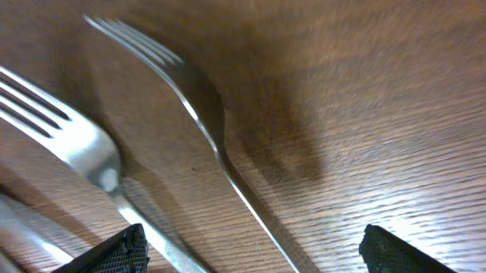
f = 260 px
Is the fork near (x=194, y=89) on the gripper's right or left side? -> left
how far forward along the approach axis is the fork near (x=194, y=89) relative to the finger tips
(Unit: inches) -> 1.8in
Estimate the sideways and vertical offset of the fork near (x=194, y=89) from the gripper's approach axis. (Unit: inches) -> left: 1.1in, up: 1.7in
